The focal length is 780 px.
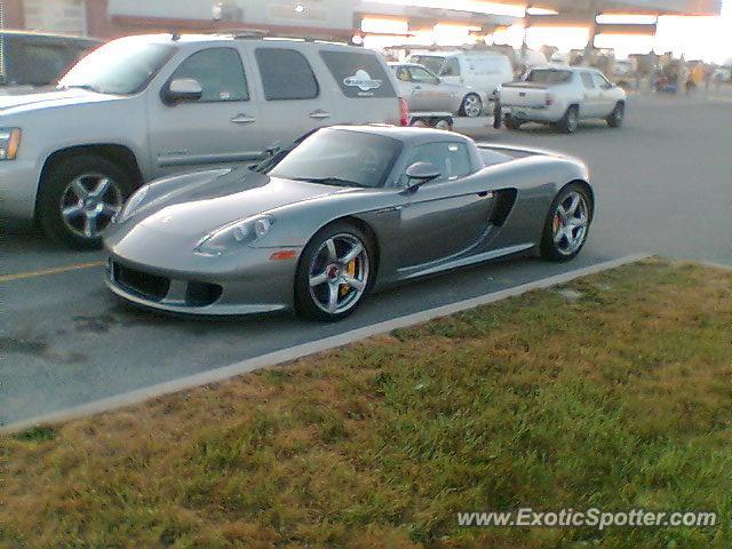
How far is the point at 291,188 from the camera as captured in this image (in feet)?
18.0

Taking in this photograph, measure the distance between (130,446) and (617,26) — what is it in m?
46.3

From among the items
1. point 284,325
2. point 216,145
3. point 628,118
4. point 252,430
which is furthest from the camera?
point 628,118

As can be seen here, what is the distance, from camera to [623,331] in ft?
16.3

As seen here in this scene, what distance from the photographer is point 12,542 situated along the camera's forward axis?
265 centimetres

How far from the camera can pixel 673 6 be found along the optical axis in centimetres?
4478

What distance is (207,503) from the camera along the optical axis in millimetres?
2885

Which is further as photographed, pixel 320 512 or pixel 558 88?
pixel 558 88

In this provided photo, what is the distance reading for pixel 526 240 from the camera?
652 centimetres

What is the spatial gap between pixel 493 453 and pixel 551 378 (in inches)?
37.6

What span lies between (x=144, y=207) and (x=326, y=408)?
249cm

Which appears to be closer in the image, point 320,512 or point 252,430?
point 320,512

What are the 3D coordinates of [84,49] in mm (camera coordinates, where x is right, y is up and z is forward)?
(-3670, 2926, 10180)

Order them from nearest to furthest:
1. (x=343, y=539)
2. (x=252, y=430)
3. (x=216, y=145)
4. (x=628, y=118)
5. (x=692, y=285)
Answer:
1. (x=343, y=539)
2. (x=252, y=430)
3. (x=692, y=285)
4. (x=216, y=145)
5. (x=628, y=118)

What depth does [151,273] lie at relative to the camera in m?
4.76

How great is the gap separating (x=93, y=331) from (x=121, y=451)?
1.69 m

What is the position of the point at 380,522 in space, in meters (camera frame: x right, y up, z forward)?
(0.05, -0.91, 2.87)

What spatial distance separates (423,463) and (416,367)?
3.16 feet

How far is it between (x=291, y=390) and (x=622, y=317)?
2519 mm

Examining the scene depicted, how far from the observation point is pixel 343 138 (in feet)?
19.9

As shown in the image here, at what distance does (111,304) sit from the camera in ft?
17.1

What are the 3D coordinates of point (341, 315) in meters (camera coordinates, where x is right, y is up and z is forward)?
(-0.16, -0.27, 5.14)

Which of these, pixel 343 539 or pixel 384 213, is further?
pixel 384 213
